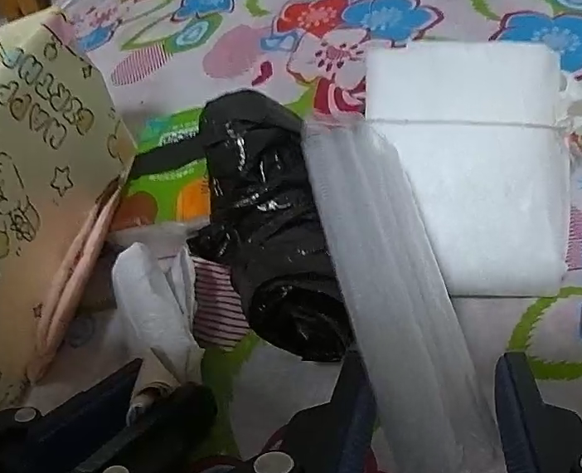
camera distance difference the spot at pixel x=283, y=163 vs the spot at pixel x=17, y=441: 6.6 centimetres.
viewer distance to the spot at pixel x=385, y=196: 13.7 centimetres.
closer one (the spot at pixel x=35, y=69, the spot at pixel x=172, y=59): The spot at pixel x=35, y=69.
